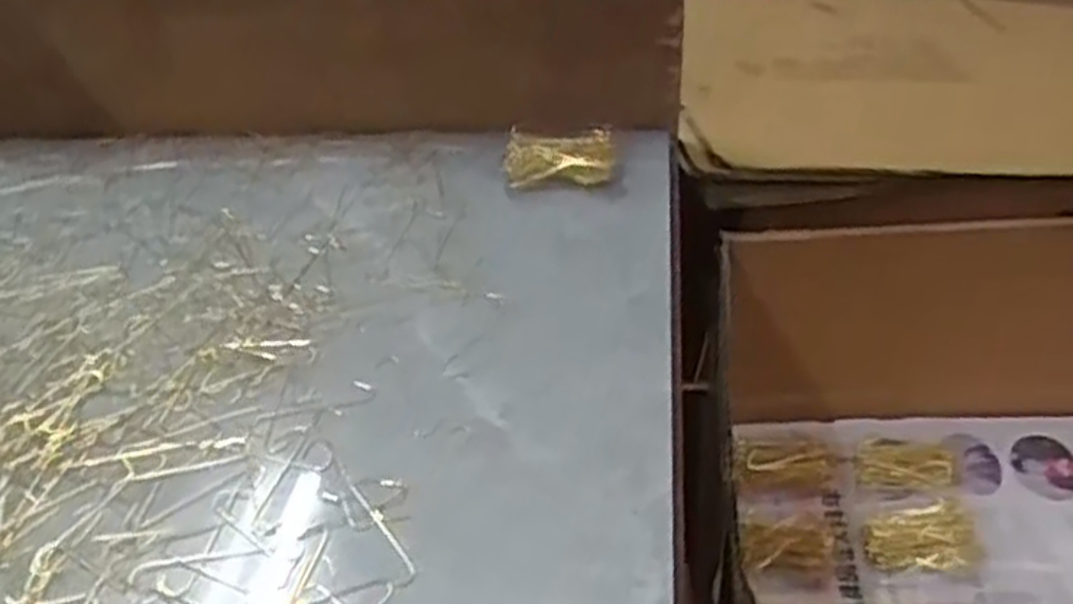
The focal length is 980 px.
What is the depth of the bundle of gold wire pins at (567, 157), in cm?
61.4
